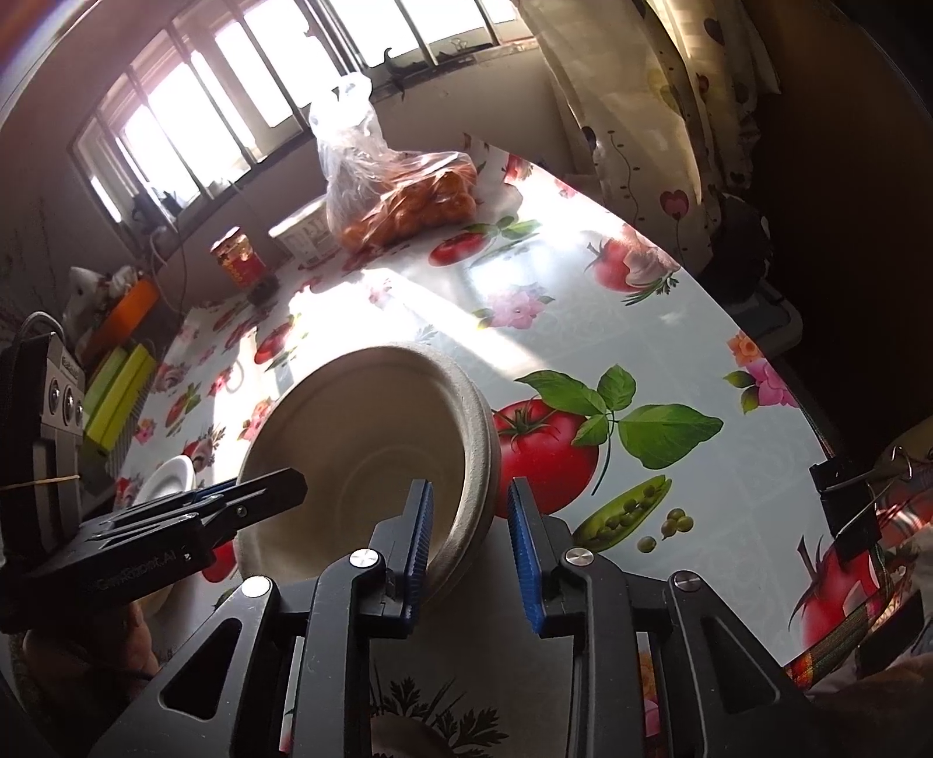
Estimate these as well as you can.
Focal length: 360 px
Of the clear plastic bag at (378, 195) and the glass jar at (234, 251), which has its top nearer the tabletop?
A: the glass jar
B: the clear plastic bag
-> A: the glass jar
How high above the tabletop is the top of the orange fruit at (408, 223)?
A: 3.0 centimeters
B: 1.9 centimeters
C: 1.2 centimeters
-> A: 3.0 centimeters
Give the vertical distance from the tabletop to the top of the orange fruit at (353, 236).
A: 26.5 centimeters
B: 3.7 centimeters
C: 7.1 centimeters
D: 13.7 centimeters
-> B: 3.7 centimeters
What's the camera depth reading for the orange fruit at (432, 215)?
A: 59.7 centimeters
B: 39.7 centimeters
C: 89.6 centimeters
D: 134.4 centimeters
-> B: 39.7 centimeters
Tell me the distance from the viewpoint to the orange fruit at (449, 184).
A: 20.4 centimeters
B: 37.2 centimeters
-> B: 37.2 centimeters
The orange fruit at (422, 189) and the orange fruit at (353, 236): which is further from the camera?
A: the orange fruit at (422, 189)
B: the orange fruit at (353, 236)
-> B: the orange fruit at (353, 236)
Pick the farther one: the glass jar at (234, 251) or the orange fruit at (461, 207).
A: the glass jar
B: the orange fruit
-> A: the glass jar
